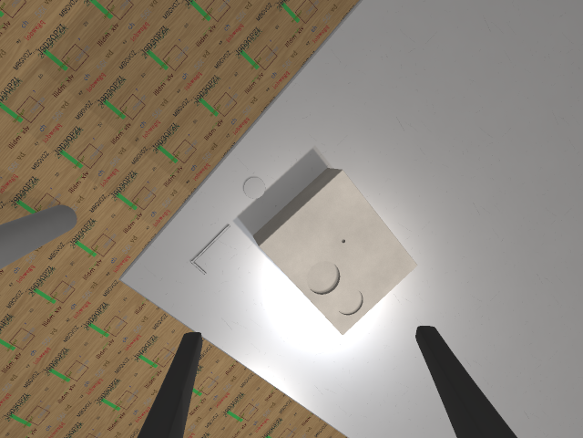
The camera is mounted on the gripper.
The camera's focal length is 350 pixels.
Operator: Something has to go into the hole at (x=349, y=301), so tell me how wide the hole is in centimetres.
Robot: approx. 3.3 cm
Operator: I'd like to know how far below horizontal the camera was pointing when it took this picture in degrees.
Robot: approx. 73 degrees
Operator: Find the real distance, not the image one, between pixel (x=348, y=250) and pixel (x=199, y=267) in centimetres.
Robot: approx. 16.9 cm
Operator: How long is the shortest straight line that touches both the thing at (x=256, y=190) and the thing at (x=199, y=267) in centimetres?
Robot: approx. 3.8 cm
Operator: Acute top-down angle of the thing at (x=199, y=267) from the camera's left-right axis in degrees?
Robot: approx. 43 degrees
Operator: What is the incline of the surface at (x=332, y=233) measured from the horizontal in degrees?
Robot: approx. 0 degrees
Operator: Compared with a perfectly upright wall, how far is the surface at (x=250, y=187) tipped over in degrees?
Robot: approx. 90 degrees
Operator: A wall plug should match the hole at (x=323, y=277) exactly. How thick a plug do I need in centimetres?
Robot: approx. 3.8 cm
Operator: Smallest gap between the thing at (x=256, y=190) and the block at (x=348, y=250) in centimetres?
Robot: approx. 2.8 cm
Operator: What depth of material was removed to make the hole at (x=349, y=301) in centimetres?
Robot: approx. 0.3 cm
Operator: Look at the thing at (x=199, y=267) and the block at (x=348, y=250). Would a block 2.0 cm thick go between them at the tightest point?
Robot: yes
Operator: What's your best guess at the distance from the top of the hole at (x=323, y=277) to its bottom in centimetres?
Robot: approx. 0.5 cm
